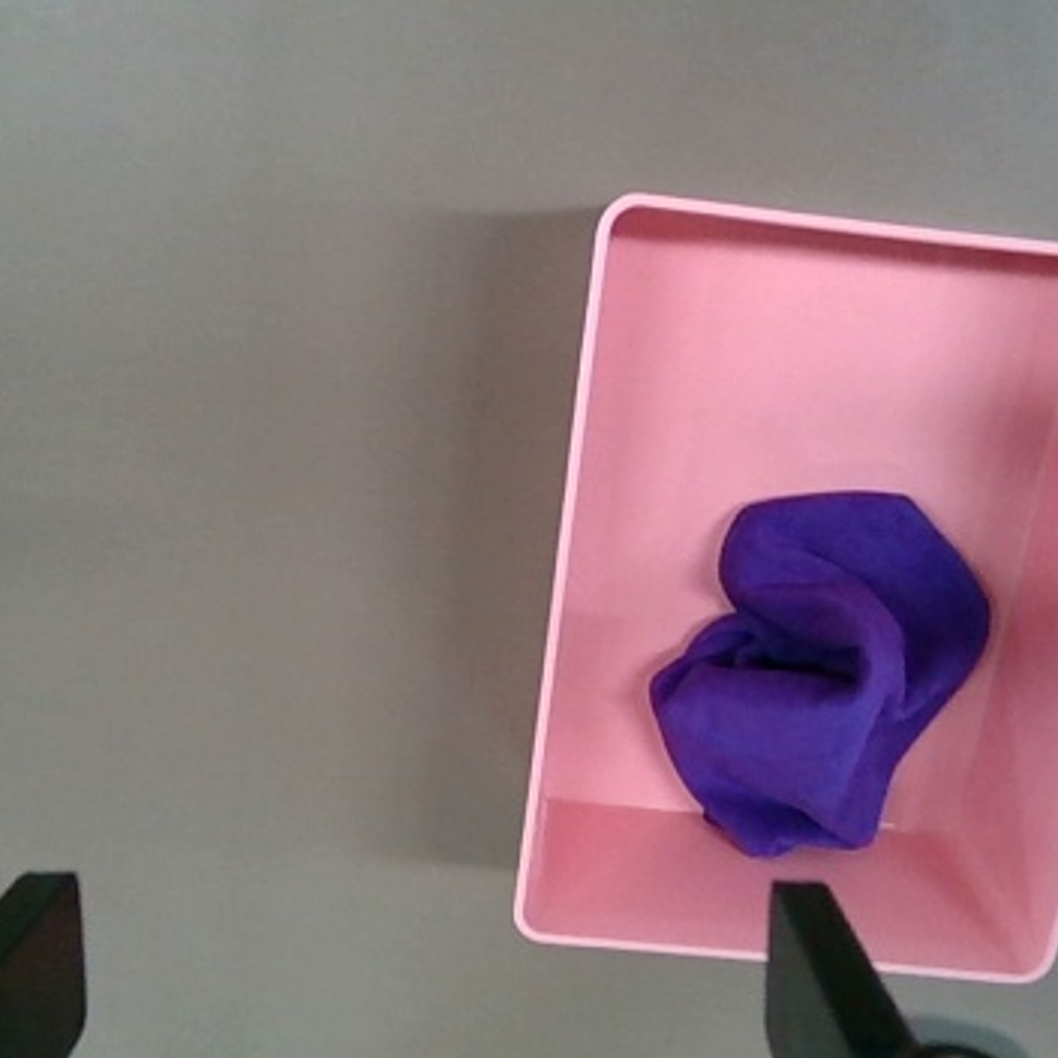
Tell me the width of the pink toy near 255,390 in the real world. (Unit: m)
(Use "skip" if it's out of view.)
skip
Give a pixel on the cloth, and its distance along the optical axis in m. (Use "skip" if it's out of view.)
822,674, 0.541 meters
